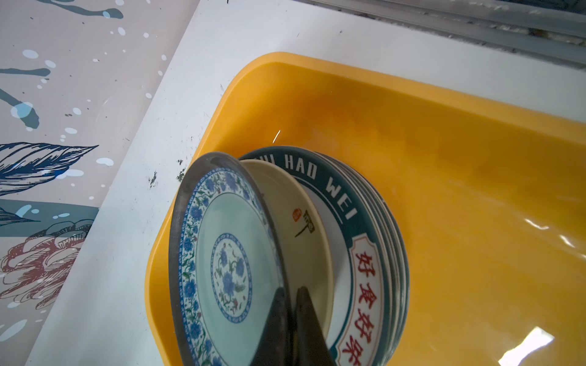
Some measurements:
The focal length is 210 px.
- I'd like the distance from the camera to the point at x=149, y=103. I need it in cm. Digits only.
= 44
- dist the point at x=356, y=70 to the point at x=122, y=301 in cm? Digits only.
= 48
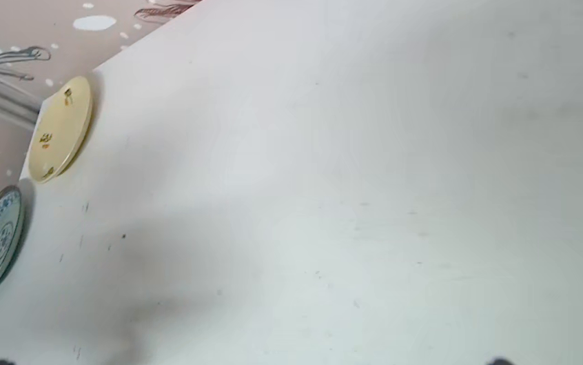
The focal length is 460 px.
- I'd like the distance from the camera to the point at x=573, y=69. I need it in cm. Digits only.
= 26
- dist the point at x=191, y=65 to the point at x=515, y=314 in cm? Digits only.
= 37
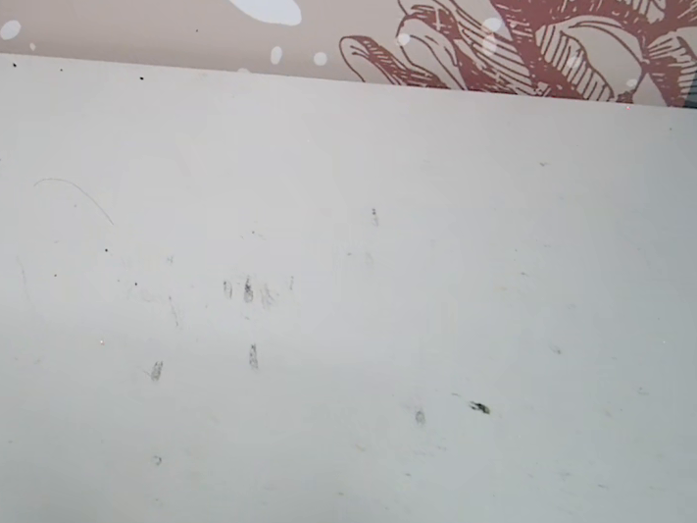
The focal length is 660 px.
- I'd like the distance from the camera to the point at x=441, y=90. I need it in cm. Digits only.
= 49
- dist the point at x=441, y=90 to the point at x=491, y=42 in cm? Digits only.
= 4
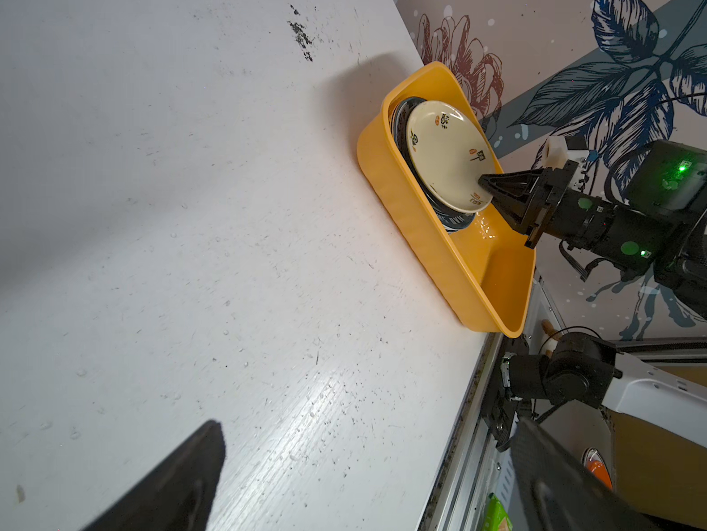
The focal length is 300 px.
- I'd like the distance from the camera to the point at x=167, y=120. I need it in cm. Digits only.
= 25
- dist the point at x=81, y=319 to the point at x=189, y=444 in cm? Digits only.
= 17
